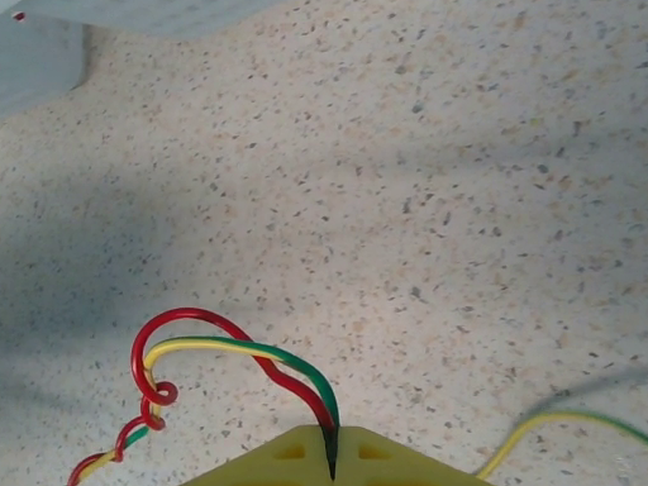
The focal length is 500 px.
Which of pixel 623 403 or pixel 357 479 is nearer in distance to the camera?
pixel 357 479

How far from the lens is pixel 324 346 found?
0.196m

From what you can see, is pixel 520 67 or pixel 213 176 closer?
pixel 520 67

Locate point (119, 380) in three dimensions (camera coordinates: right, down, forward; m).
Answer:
(-0.109, 0.073, 0.259)

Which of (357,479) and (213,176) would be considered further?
(213,176)

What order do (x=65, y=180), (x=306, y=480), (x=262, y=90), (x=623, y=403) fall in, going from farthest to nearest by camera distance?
(x=65, y=180) > (x=262, y=90) > (x=623, y=403) > (x=306, y=480)

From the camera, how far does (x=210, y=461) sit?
22.1 cm

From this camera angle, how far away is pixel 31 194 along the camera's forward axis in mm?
319

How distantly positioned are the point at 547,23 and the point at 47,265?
11.51 inches

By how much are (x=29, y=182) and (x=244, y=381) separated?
0.213 meters

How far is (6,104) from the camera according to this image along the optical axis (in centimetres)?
29.9

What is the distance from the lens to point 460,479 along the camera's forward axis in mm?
69

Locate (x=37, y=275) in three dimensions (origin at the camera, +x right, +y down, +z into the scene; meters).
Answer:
(-0.179, 0.020, 0.308)

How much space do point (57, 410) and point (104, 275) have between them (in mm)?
89

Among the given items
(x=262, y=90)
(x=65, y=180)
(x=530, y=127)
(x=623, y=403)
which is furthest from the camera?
(x=65, y=180)

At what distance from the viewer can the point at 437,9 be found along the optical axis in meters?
0.185

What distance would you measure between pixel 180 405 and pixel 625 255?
19.7cm

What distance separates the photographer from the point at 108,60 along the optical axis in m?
0.288

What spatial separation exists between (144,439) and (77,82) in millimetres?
204

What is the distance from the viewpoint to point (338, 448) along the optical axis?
0.079m

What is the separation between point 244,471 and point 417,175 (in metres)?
0.133

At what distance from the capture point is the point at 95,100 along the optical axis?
29.0 cm

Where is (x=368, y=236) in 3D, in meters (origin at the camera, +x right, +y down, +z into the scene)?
(0.017, -0.002, 0.191)
